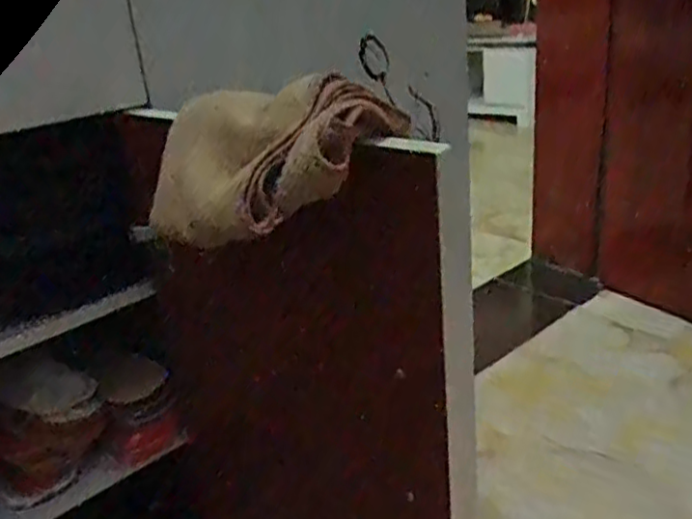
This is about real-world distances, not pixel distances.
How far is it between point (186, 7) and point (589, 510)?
3.519 ft

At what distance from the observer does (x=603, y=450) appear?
1352 mm

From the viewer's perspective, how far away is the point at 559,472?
1.27m

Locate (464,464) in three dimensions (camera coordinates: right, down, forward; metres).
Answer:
(0.202, 0.349, 1.175)

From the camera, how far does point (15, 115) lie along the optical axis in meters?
0.54

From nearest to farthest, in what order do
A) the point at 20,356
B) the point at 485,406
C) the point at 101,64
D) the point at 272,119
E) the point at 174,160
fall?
1. the point at 272,119
2. the point at 174,160
3. the point at 101,64
4. the point at 20,356
5. the point at 485,406

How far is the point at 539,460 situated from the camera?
1.30 m

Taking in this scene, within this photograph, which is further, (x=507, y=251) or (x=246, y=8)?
(x=507, y=251)

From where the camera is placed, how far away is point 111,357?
625 millimetres

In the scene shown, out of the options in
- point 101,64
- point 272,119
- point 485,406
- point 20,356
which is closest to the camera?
point 272,119

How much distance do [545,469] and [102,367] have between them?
91.6 cm

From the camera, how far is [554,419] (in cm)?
142.9

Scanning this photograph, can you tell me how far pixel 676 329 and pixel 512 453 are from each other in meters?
0.79

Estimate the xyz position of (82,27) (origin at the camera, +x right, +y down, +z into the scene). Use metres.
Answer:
(-0.196, -0.173, 0.514)

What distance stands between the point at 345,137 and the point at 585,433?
48.82 inches

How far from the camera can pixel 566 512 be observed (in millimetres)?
1192

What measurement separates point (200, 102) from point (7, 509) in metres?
0.41

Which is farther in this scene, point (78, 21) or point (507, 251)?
point (507, 251)

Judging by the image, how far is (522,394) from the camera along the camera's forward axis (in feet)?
5.08

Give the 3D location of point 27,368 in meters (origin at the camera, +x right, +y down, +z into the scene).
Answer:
(-0.280, 0.096, 0.609)

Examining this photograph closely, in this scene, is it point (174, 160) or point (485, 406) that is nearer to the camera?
point (174, 160)

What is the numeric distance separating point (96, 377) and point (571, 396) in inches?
47.47

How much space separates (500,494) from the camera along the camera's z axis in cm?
120.0
